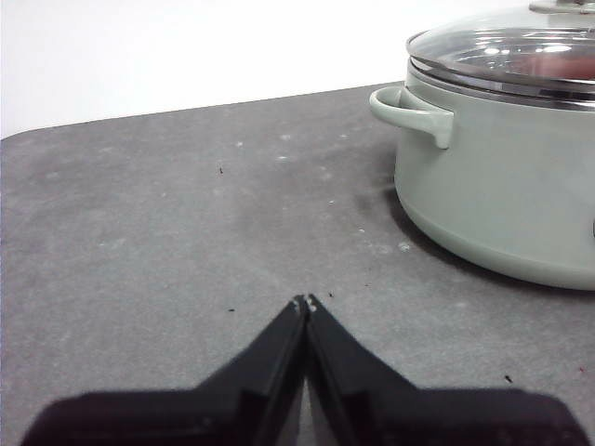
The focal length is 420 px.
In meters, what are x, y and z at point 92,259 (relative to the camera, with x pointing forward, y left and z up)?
(0.369, 0.184, -0.031)

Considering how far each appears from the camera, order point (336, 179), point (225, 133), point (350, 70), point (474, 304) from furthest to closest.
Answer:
point (350, 70)
point (225, 133)
point (336, 179)
point (474, 304)

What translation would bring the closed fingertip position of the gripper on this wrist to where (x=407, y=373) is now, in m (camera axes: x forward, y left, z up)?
(0.119, -0.061, -0.063)

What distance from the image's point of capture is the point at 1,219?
1.449 ft

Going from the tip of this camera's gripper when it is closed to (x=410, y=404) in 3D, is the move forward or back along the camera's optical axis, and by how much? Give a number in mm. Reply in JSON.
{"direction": "back", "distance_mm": 78}

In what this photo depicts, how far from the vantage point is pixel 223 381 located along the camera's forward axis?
8.1 cm

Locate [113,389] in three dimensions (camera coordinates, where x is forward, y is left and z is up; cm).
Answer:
(25.4, 11.4, -10.0)

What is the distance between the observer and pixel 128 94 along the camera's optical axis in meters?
0.71

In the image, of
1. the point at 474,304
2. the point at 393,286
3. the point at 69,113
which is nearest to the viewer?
the point at 474,304

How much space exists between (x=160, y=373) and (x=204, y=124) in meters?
0.48

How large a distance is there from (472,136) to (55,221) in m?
0.40

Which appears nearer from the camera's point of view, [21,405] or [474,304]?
[21,405]

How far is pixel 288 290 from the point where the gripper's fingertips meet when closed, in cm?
19.0

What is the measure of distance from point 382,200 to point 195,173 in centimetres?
22.9

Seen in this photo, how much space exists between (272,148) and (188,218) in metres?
0.19

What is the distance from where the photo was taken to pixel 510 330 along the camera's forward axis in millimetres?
273

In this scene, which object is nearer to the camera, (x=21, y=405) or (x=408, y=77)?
(x=21, y=405)

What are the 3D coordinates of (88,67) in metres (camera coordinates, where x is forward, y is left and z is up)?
(0.671, 0.340, 0.247)

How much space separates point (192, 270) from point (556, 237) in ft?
0.86

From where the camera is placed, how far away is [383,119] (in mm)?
285

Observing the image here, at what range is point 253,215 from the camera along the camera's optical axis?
0.42 meters

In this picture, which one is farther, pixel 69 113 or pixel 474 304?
pixel 69 113

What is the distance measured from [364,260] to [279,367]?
0.27m

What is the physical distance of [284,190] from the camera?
18.03 inches

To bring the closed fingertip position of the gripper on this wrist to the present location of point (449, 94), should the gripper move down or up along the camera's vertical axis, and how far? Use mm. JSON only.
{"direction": "up", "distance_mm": 109}

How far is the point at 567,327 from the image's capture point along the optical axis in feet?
0.89

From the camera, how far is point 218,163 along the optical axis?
0.53 meters
